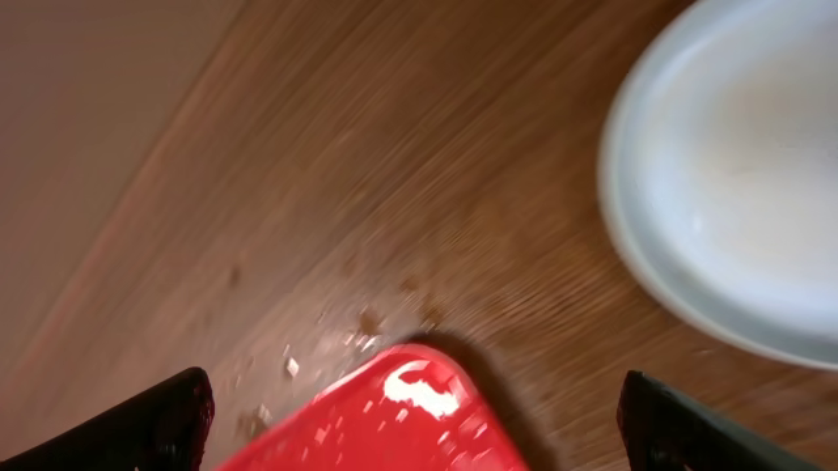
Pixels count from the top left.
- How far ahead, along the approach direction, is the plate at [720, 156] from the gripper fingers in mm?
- 147 millimeters
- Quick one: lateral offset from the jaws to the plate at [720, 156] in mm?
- right 159 millimeters
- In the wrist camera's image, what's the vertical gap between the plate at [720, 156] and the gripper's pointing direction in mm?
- up 17 millimeters
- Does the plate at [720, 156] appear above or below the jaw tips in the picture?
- above
